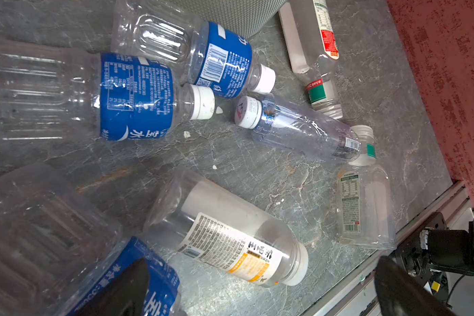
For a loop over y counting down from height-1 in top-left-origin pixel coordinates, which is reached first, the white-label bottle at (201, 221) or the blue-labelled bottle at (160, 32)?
the white-label bottle

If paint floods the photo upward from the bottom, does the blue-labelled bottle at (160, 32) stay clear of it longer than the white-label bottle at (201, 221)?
yes

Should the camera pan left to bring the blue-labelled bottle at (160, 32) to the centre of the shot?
yes

